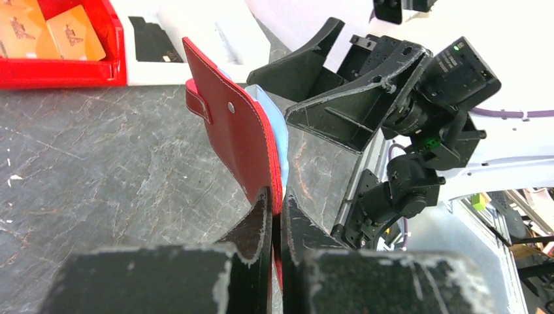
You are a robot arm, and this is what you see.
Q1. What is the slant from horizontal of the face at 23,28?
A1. 1 deg

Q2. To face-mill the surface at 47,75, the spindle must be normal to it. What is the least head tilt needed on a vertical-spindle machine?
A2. 53 deg

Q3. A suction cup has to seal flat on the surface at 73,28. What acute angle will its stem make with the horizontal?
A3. 47 deg

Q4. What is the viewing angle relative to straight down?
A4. 47 deg

